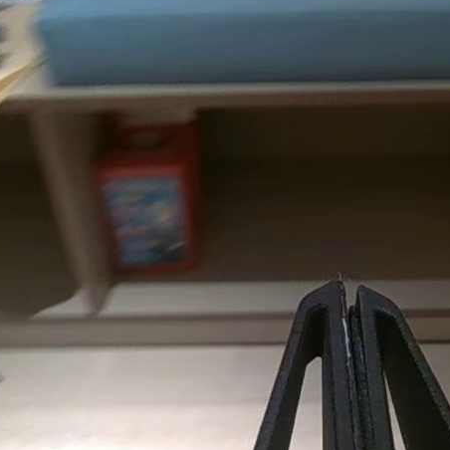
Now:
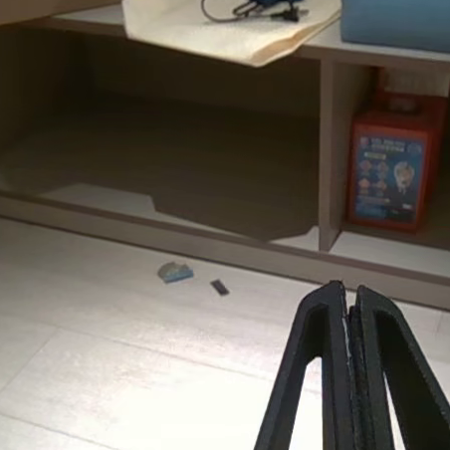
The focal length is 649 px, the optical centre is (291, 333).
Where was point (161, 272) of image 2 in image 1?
out of view
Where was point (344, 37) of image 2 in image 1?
[57, 79]
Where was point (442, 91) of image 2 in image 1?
[185, 115]
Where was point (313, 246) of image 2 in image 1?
[84, 309]
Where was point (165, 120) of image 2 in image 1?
out of view
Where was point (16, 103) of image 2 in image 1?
out of view
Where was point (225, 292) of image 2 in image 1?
out of view
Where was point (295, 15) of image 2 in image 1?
out of view
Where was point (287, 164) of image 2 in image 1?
[38, 219]
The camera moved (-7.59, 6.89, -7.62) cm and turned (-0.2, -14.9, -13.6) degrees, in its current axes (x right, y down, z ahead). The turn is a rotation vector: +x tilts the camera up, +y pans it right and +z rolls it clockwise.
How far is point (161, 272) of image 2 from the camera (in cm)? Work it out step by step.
Same point in image 1: out of view, so can't triangulate
Depth by eye: about 121.6 cm
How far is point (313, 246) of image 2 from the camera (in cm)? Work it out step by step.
Same point in image 1: (84, 309)
Lens distortion: small
With the camera's turn undone = (84, 309) rotated by (0.2, 14.9, 13.6) degrees = (269, 281)
Parallax in x = 269 - 313 = -44 px
Pixels from centre = 269 - 291 = -22 px
Depth = (focal length * move right - pixels from centre * move ahead) / parallax = (649 * (-7.59) - (-22) * (-7.62)) / (-44) = (-4925.91 - 167.64) / (-44) = -5093.55 / (-44) = 115.8 cm
